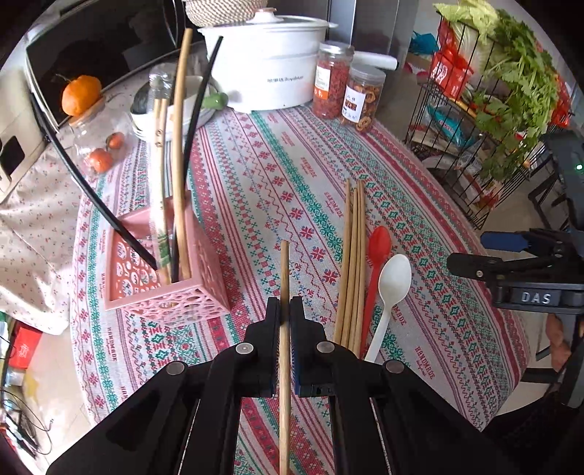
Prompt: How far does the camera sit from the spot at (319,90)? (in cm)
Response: 31.8 centimeters

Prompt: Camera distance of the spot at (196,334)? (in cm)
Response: 19.9 centimeters

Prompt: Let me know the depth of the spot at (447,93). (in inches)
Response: 11.0 inches

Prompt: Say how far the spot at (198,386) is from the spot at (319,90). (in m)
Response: 0.419 meters

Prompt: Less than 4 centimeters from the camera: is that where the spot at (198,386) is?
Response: no

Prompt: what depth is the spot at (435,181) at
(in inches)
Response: 11.6 inches

